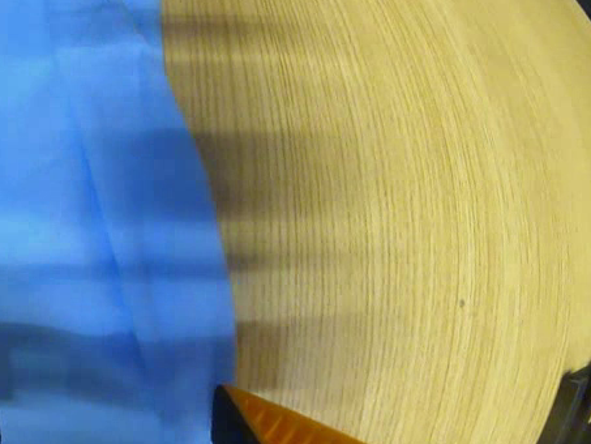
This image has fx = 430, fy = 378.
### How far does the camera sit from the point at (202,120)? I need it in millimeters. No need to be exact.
171 mm

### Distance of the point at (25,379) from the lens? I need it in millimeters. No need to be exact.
126 mm

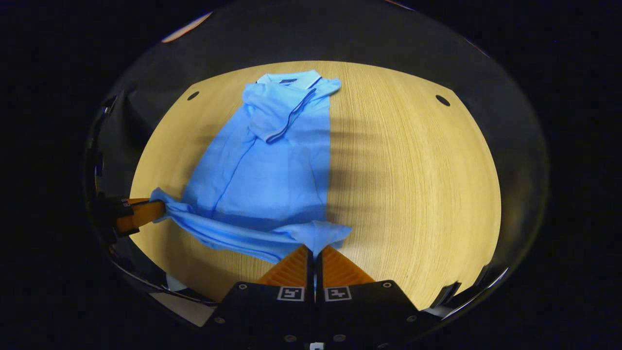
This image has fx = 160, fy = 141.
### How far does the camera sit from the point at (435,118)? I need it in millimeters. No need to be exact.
260 mm

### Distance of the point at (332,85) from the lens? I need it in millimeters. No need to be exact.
270 mm

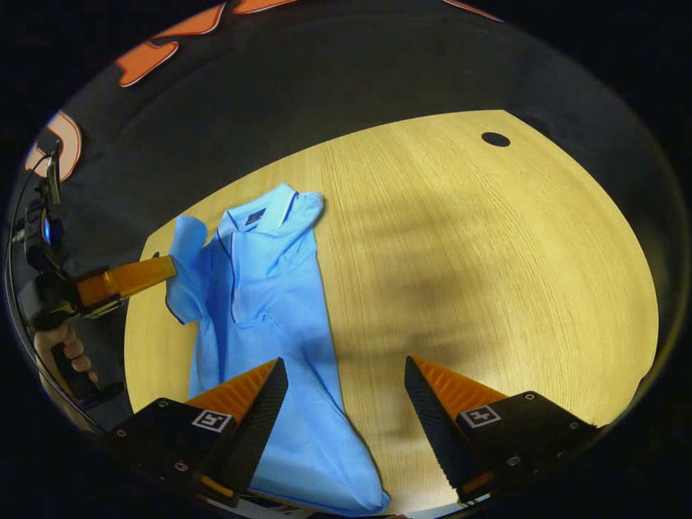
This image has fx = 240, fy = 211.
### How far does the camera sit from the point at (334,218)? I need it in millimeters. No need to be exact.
313 mm

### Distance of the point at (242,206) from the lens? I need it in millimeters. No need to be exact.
399 mm

